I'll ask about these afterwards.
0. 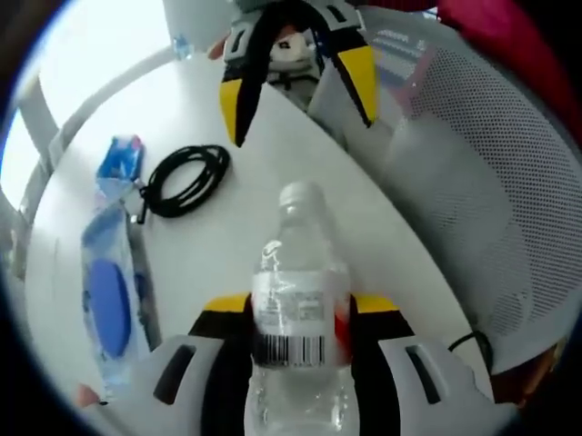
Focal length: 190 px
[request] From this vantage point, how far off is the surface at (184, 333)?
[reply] 11.0 centimeters
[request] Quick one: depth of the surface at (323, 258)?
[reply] 9.4 centimeters
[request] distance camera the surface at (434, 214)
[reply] 15.8 centimeters
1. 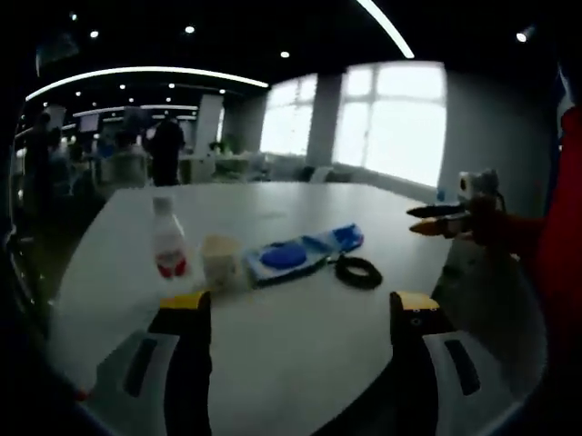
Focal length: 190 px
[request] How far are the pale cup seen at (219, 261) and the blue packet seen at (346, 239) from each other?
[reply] 38.8 centimeters
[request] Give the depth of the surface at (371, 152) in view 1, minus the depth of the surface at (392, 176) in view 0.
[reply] 243.9 centimeters
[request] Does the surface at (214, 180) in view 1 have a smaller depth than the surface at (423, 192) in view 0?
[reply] no
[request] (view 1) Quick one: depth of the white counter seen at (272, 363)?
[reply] 18.9 centimeters
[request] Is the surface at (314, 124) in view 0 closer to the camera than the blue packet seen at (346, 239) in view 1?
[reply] yes
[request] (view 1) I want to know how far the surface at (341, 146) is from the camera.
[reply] 301.7 centimeters
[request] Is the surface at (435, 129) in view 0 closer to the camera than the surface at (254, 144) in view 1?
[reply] yes
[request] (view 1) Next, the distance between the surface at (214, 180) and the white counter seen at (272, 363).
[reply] 333.9 centimeters
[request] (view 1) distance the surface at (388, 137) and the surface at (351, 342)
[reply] 275.6 centimeters
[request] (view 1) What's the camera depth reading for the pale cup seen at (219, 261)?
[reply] 28.0 centimeters
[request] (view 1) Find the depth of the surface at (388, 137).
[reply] 237.0 centimeters
